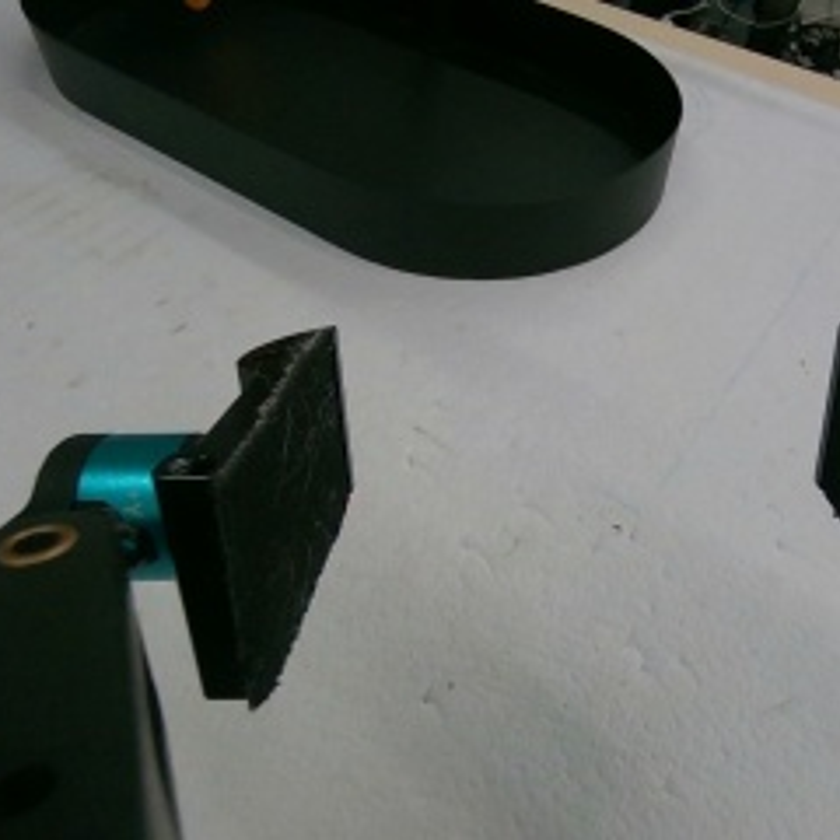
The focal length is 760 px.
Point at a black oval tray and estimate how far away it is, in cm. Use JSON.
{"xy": [449, 131], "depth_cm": 31.6}
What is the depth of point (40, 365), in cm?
21.8
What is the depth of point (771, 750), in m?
0.160
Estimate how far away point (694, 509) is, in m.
0.198
